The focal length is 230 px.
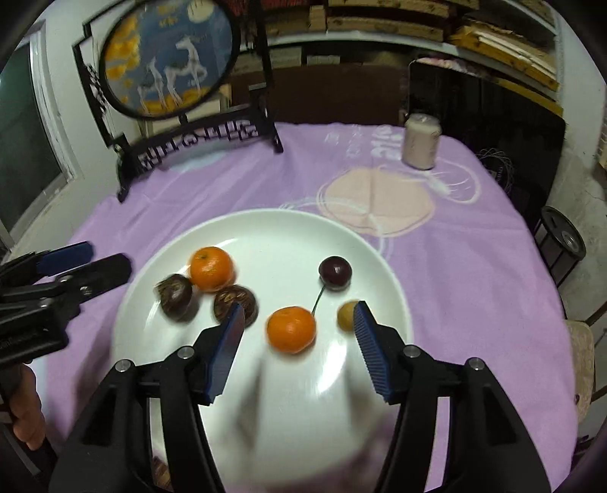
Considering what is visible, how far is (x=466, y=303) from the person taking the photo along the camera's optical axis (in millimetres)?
180

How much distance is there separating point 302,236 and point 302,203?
3.29 inches

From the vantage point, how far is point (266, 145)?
47.8 cm

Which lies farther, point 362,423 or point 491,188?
point 491,188

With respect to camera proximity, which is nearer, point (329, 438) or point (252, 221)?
point (329, 438)

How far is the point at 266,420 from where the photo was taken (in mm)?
135

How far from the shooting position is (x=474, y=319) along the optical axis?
16.7 cm

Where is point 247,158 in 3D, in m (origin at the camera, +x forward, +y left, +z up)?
(0.438, 0.106, 0.180)

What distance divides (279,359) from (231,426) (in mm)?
69

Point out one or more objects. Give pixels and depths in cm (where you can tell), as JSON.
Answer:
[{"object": "small pale jar", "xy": [421, 140], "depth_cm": 31.9}, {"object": "round blue panel", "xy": [166, 57]}, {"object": "orange", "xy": [291, 329], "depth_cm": 15.7}, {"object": "dark wooden cabinet", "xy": [326, 94], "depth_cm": 91.3}, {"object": "white plate", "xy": [273, 227], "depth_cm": 25.0}]

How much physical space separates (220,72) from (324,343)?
493 mm

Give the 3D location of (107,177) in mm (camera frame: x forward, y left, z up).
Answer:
(988, 1150, 421)

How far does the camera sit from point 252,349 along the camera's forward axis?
176 millimetres

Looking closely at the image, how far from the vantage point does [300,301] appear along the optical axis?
0.205 metres

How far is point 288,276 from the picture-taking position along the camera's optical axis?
22.4 centimetres

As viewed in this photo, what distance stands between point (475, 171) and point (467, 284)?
0.940 feet

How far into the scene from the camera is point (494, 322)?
158mm

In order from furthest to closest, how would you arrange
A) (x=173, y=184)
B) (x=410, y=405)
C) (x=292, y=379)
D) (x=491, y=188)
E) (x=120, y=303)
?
(x=173, y=184)
(x=491, y=188)
(x=120, y=303)
(x=292, y=379)
(x=410, y=405)
